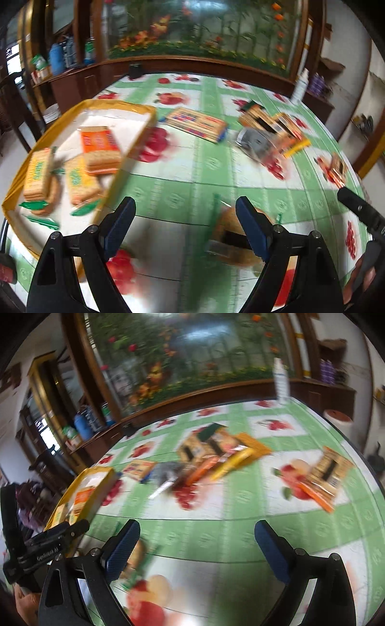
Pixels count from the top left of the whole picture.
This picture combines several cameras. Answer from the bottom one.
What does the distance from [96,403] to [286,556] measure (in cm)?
187.2

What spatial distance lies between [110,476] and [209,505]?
0.891ft

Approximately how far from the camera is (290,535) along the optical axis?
0.141 m

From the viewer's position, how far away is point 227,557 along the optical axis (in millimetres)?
151

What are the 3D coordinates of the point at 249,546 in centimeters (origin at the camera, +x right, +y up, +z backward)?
(6.2, -7.9, -15.2)

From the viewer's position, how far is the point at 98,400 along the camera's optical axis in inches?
48.30

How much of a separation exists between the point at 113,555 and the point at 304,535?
0.190 meters

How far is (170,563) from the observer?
0.165 meters

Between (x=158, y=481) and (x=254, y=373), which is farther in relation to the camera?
(x=254, y=373)

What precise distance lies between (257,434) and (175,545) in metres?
0.289

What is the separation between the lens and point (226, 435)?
0.266 meters

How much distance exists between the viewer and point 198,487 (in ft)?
0.822

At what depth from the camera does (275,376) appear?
0.358 metres

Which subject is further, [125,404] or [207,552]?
[125,404]

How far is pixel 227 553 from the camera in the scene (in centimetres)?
15.6

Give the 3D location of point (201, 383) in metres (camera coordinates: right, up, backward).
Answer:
(0.044, 0.815, -1.074)

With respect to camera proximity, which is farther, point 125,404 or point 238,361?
point 125,404
